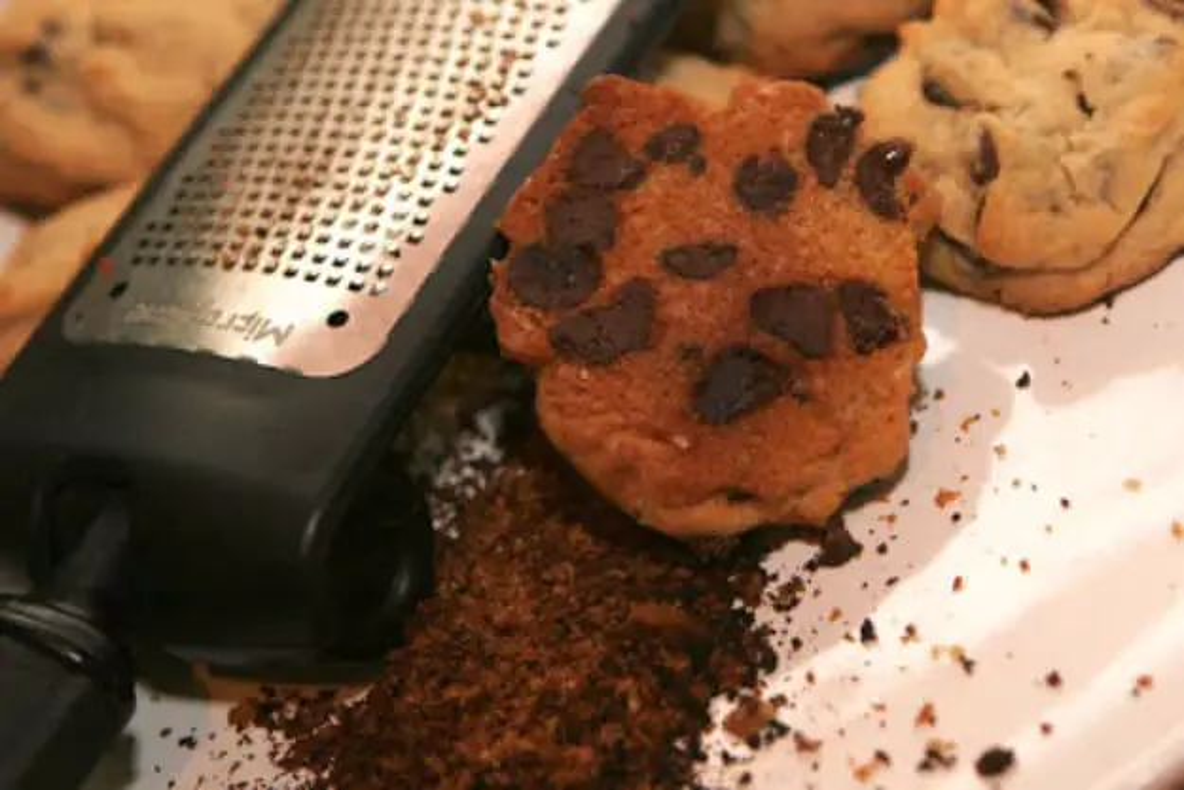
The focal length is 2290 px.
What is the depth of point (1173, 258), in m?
0.377
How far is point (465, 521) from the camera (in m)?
0.380
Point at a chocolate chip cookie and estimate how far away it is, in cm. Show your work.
Pixel: (718, 302)
Edges: (650, 86), (783, 521)
Span in the image = sqrt((783 - 650)**2 + (521 - 86)**2) = 455 px
Physical span ~ 7.1 cm
Distance = focal length * physical span / span in the image = 2290 * 7.1 / 455 = 35.7 cm
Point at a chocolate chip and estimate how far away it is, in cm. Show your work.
Pixel: (609, 326)
Edges: (557, 353), (656, 300)
Span in the image = sqrt((656 - 557)**2 + (353 - 300)**2) = 112 px
Physical span ~ 1.7 cm
Distance = focal length * physical span / span in the image = 2290 * 1.7 / 112 = 34.8 cm
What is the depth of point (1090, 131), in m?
0.374
